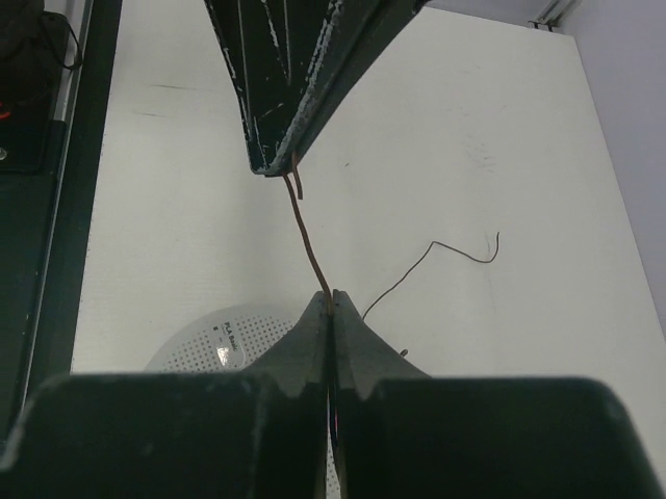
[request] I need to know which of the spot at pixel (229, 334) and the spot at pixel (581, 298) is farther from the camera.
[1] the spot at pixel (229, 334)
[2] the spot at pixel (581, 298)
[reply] [2]
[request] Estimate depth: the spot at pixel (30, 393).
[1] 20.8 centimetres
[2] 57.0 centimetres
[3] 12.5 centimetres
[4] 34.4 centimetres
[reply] [4]
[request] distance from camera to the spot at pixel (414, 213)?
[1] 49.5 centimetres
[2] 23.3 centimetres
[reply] [1]
